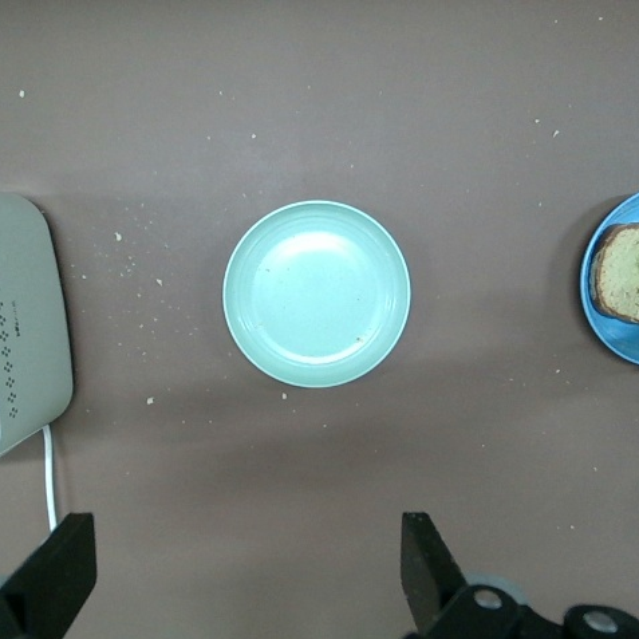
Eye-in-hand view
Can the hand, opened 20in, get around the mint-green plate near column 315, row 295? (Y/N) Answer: Y.
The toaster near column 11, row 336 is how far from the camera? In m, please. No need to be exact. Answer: 0.44m.
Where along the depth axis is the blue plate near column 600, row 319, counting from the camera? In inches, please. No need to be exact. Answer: 22in.
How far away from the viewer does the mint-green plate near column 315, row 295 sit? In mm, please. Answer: 567mm.
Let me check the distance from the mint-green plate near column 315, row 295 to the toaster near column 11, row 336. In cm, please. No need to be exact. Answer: 30cm.
